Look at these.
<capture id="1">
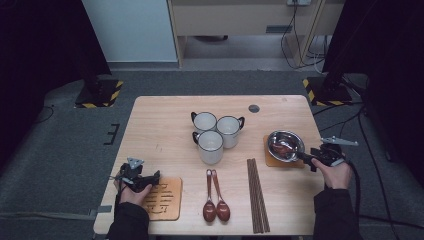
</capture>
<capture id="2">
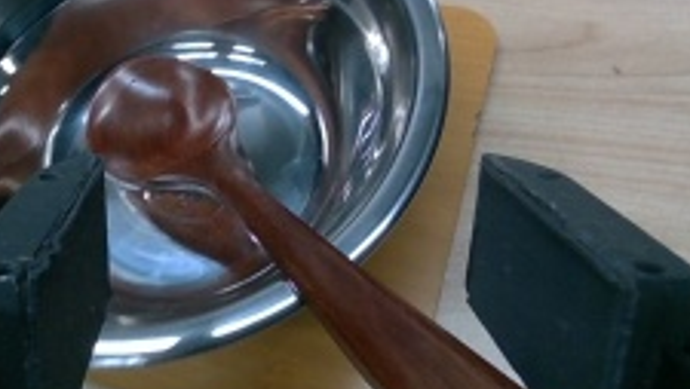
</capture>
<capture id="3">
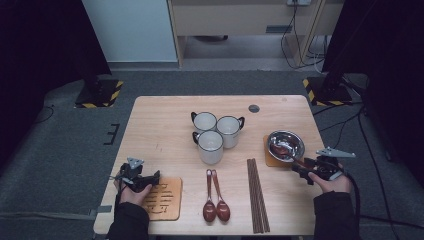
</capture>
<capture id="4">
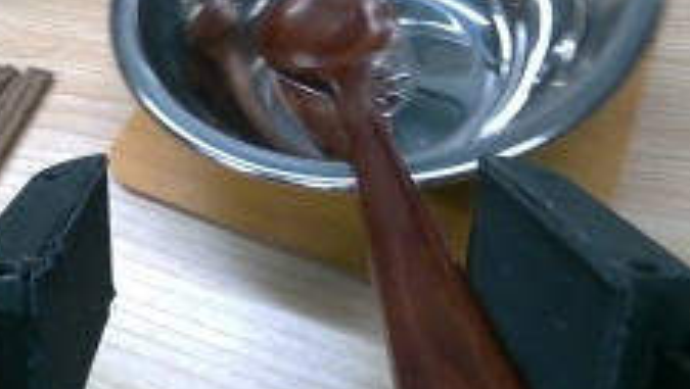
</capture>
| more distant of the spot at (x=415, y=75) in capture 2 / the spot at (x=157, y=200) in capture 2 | the spot at (x=157, y=200) in capture 2 |
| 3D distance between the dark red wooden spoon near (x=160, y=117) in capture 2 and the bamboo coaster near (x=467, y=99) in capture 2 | 8.7 centimeters |
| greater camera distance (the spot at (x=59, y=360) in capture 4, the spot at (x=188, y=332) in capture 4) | the spot at (x=188, y=332) in capture 4 |
